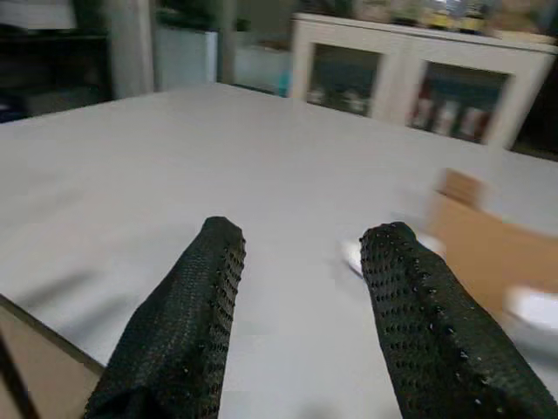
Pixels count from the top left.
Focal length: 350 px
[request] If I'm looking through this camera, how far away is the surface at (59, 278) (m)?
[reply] 0.262
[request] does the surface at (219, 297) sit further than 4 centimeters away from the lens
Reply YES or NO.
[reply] YES.
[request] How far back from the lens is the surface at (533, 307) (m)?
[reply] 0.212
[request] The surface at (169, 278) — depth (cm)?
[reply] 6.9
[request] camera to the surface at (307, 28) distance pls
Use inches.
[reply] 44.2
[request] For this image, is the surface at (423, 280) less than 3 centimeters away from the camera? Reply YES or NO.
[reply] NO.
